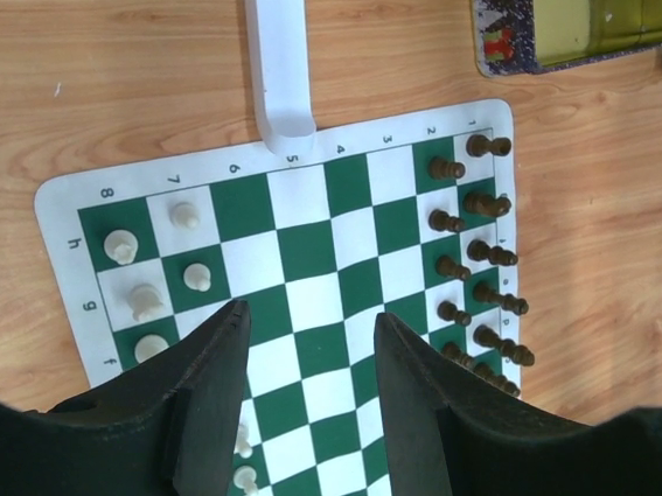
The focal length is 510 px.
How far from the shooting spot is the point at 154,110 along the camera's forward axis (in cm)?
27.9

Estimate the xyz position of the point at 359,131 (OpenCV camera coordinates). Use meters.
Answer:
(0.018, -0.078, 0.337)

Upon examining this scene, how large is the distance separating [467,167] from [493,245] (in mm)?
71

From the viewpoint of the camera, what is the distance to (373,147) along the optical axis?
0.345 meters

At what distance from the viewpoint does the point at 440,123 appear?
0.365 m

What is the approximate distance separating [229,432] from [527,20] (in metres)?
0.319

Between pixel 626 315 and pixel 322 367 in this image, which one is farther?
pixel 626 315

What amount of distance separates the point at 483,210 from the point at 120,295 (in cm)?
25.4

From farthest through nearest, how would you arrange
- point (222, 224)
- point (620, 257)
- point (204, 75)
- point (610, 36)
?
point (620, 257) > point (610, 36) > point (222, 224) > point (204, 75)

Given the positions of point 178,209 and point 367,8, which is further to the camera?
point 367,8

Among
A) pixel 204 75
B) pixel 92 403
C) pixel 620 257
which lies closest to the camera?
pixel 92 403

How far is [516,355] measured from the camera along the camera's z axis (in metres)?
0.386

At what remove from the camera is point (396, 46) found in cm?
33.9

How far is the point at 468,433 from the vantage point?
58 mm

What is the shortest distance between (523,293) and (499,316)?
0.106 feet

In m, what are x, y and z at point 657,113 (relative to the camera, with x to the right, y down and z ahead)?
(0.302, -0.124, 0.474)

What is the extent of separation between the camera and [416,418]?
0.275 feet

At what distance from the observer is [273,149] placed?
11.53 inches

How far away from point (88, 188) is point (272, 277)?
123 mm

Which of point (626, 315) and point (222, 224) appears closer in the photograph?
point (222, 224)

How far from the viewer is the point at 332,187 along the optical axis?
0.335 m

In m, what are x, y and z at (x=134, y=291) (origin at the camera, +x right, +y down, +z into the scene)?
(-0.115, 0.025, 0.291)

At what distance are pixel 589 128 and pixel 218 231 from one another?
330 millimetres
